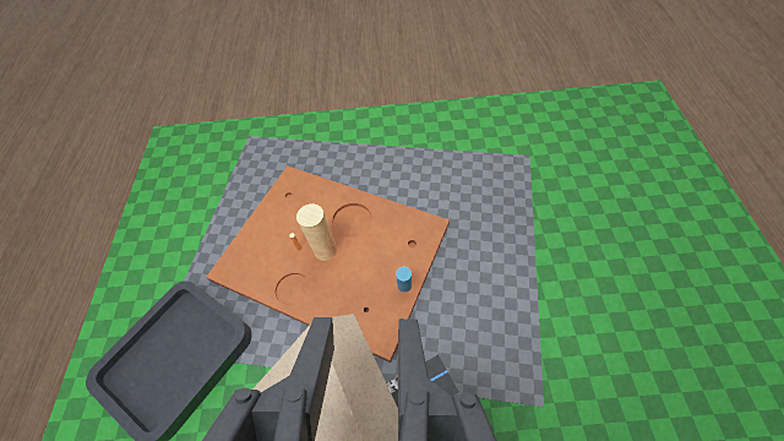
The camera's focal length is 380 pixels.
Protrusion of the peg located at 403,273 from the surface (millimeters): 28 millimetres
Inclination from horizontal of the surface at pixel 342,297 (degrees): 0 deg
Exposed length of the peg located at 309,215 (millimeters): 68 millimetres
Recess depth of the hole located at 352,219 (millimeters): 5 millimetres
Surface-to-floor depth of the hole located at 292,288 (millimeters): 3 millimetres
